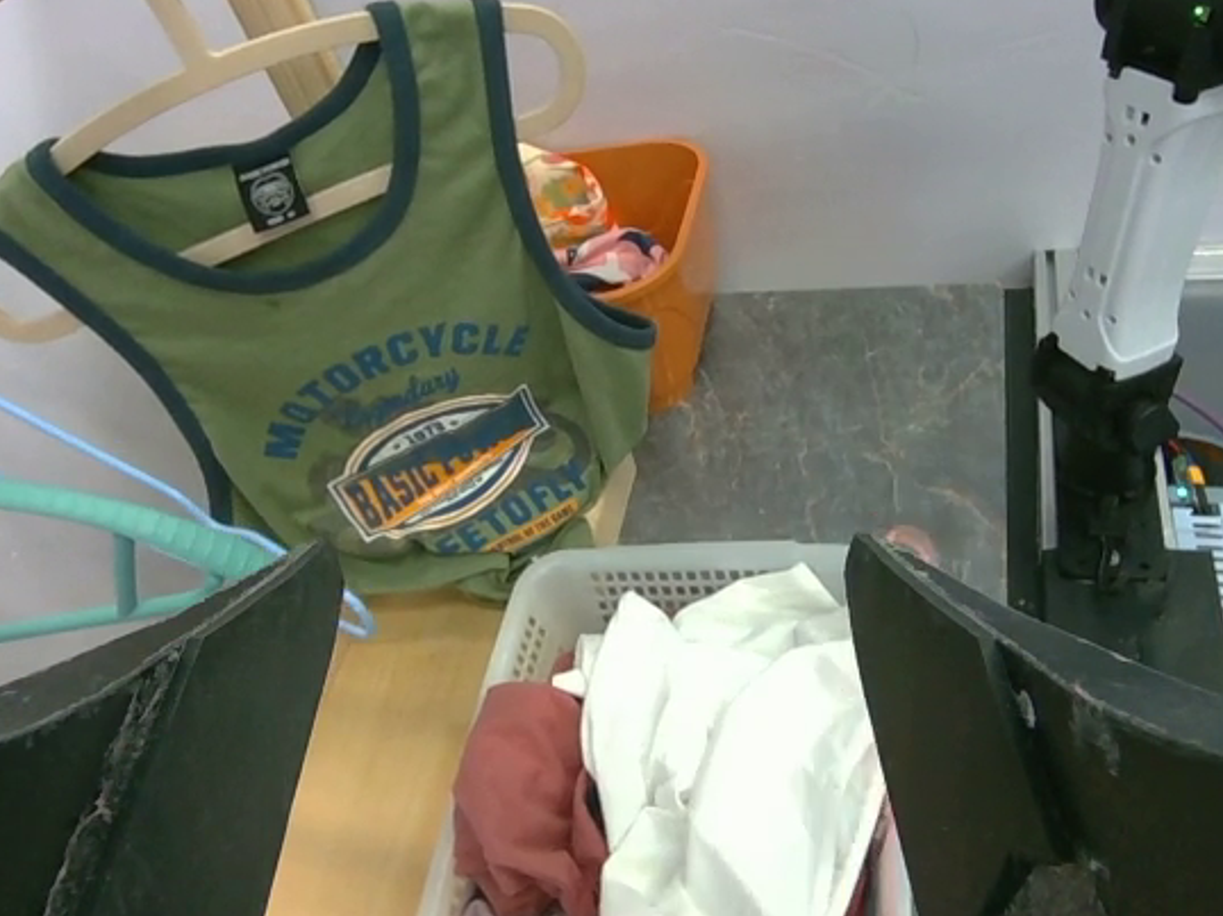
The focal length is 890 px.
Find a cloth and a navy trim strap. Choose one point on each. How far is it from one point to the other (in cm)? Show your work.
Cloth: at (528, 835), depth ≈ 50.3 cm
Navy trim strap: at (614, 323), depth ≈ 66.4 cm
Gap in the image plane ≈ 31.6 cm
Depth gap = 66.4 - 50.3 = 16.1 cm
Straight-line distance = sqrt(gap in the image plane^2 + depth gap^2) = sqrt(31.6^2 + 16.1^2) = 35.5 cm
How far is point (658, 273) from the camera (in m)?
0.776
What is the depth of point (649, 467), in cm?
85.3
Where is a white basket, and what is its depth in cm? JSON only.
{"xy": [569, 592], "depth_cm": 66.8}
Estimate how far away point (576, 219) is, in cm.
97.5
